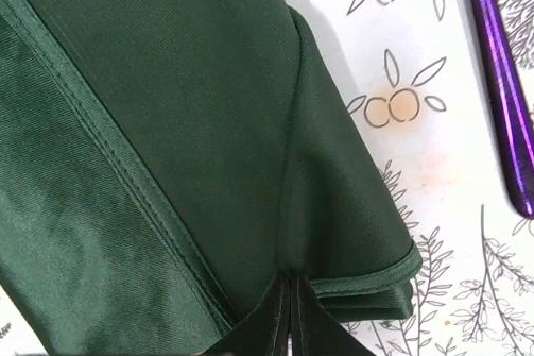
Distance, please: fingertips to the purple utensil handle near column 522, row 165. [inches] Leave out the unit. 3.3
